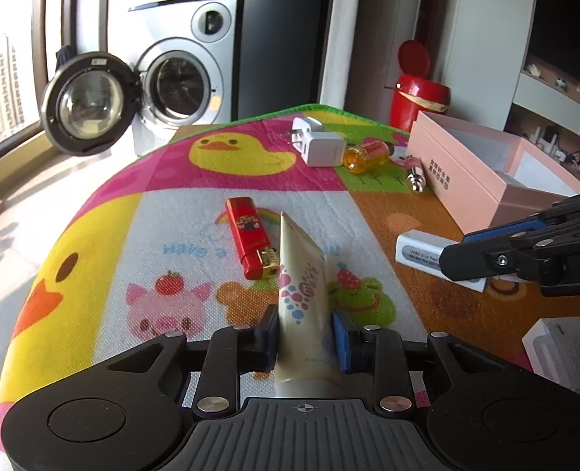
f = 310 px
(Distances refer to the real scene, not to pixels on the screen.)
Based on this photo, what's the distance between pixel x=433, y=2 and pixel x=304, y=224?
about 6.2 ft
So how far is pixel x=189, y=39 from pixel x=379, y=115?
about 3.2 ft
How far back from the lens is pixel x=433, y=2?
about 4.2 ft
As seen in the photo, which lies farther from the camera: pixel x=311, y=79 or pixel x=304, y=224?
pixel x=311, y=79
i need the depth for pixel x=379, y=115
about 4.6 ft
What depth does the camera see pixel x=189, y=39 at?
about 3.6 ft
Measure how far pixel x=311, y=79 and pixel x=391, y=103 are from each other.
about 1.5 ft
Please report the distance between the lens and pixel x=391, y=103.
about 4.5 ft
